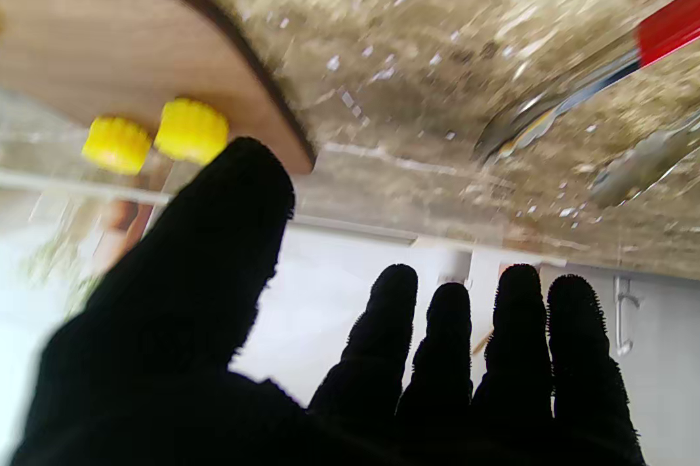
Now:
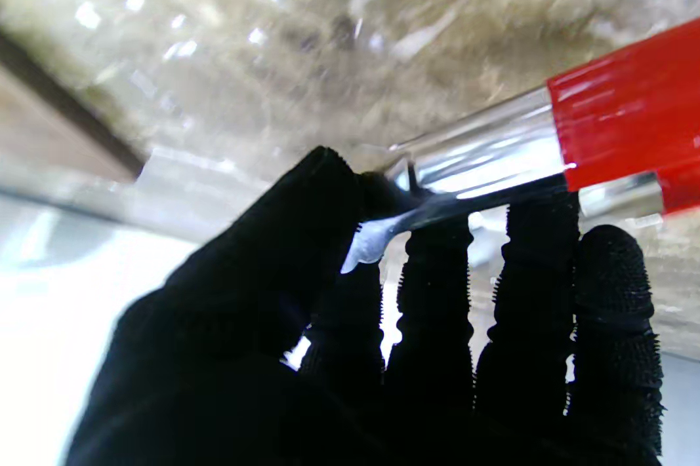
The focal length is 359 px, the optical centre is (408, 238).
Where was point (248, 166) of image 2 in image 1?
[394, 149]
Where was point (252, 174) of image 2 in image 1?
[395, 154]
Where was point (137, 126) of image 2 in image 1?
[326, 130]
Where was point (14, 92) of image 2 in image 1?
[264, 118]
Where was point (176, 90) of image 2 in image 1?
[367, 100]
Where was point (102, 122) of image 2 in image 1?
[304, 131]
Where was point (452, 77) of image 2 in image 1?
[553, 64]
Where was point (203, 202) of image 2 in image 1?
[344, 186]
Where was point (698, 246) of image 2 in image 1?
out of view
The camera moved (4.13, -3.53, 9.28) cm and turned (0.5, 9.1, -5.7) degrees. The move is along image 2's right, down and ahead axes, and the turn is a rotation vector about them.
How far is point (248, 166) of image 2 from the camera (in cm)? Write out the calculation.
Match in image 1: (394, 149)
Lens distortion: small
With the camera's turn undone = (394, 149) rotated by (-0.5, -9.1, 5.7) degrees = (345, 147)
Disparity in x = 345 - 248 = 97 px
Pixels from centre = 345 - 408 = -63 px
Depth = (focal length * move right - pixels from centre * move ahead) / disparity = (359 * 4.13 - (-63) * 9.28) / 97 = (1482.67 - (-584.64)) / 97 = 2067.31 / 97 = 21.3 cm
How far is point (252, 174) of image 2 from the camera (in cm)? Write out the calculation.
Match in image 1: (395, 154)
Lens distortion: small
With the camera's turn undone = (395, 154) rotated by (-0.5, -9.1, 5.7) degrees = (346, 152)
Disparity in x = 346 - 252 = 94 px
Pixels from centre = 346 - 408 = -62 px
Depth = (focal length * move right - pixels from centre * move ahead) / disparity = (359 * 4.13 - (-62) * 9.28) / 94 = (1482.67 - (-575.36)) / 94 = 2058.03 / 94 = 21.9 cm
